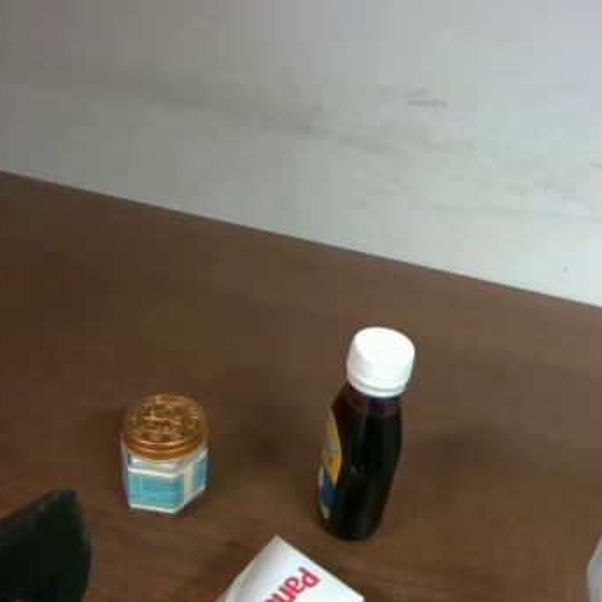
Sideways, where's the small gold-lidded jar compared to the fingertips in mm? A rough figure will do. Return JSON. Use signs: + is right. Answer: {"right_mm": -99}
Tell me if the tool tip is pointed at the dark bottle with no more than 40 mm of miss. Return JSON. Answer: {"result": false}
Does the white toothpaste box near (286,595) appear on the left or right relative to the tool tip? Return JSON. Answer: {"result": "left"}
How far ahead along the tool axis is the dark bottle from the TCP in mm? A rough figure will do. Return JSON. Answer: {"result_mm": 145}
